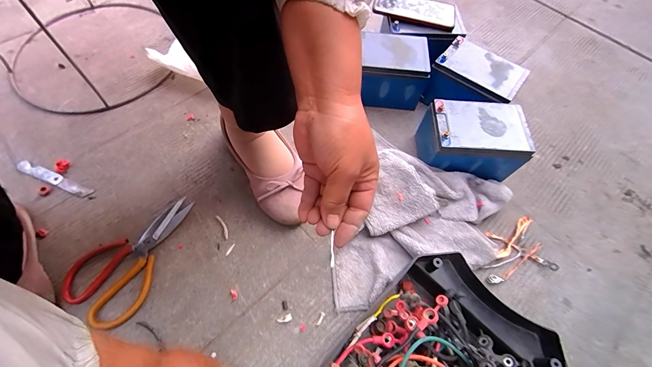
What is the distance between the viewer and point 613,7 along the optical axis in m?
0.848

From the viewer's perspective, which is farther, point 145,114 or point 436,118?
point 145,114

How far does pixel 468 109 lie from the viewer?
0.485 metres

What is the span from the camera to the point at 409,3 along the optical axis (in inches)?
23.09

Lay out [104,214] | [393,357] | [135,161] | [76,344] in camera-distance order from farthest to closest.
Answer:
[135,161] → [104,214] → [393,357] → [76,344]

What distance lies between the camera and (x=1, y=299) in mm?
203

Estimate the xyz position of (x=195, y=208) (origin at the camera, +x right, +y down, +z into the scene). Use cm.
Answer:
(-21.6, 4.2, 48.7)

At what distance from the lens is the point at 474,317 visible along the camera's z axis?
0.388m

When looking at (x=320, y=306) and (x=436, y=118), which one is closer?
(x=320, y=306)

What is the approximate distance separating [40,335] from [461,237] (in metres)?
0.498

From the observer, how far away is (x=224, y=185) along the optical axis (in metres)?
0.512

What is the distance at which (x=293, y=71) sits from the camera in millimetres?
257

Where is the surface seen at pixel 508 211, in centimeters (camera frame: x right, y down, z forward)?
(31.9, 4.9, 51.3)

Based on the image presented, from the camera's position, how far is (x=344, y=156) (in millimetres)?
242

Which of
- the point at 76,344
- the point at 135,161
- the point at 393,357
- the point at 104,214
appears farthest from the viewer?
the point at 135,161

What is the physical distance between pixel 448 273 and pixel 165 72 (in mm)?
657

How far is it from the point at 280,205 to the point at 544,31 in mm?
805

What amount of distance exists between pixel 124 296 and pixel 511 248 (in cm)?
60.1

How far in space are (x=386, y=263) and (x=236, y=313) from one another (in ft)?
0.756

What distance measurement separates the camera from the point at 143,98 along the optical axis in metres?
0.586

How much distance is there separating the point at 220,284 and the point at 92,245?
21.0cm

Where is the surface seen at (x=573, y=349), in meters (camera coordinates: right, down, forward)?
(0.356, 0.238, 0.423)

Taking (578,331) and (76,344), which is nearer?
(76,344)
